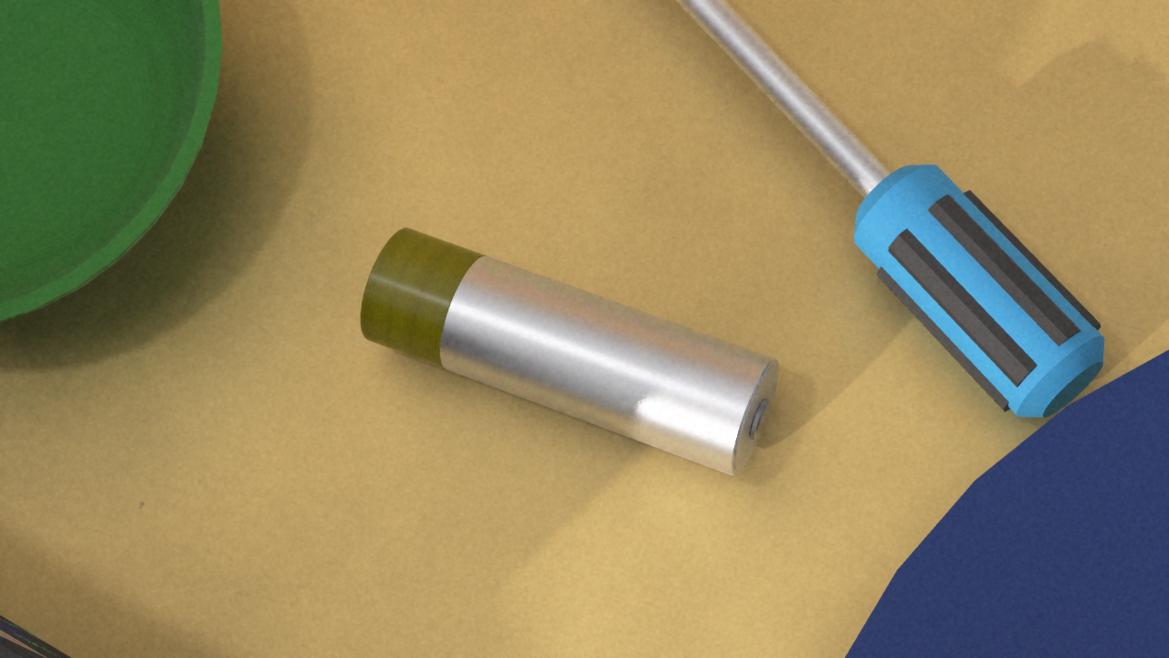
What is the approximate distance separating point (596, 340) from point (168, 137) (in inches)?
3.69

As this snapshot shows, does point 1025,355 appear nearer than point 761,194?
Yes

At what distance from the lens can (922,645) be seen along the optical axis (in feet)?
1.199

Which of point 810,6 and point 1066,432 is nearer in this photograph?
point 1066,432

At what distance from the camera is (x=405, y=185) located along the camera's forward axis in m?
0.428

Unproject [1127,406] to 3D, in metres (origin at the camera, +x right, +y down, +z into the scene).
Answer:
(0.086, 0.012, 0.370)

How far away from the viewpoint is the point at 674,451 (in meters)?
0.392

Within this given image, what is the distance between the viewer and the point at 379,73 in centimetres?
43.6

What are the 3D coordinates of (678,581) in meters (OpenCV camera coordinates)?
(0.016, 0.043, 0.397)

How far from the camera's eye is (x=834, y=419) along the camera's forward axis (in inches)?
15.79

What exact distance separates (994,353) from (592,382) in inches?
2.61

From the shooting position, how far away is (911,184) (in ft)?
1.284

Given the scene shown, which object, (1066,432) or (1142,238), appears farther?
(1142,238)

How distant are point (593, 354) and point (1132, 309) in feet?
0.305

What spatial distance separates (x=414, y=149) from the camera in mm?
430

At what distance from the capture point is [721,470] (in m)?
0.391

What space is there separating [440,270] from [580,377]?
0.031 meters
